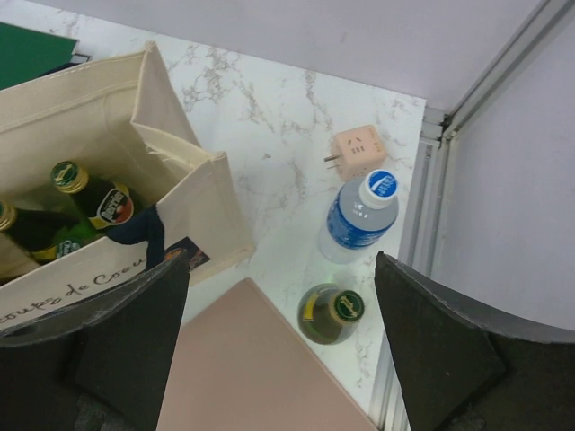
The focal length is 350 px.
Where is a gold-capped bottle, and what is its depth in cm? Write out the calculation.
Pixel: (39, 231)
Endpoints: (33, 258), (44, 211)
Size in the image = sqrt((44 - 33)^2 + (258 - 211)^2) = 48 px
Actual size: about 5.0 cm
Distance = focal length * actual size / size in the image = 350 * 5.0 / 48 = 36.5 cm
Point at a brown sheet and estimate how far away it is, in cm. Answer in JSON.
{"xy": [244, 374], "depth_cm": 43.2}
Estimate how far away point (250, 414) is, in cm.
41.8
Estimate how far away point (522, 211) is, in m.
0.36
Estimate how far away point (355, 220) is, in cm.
33.3
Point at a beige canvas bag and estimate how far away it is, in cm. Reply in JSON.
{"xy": [109, 116], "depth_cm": 31.0}
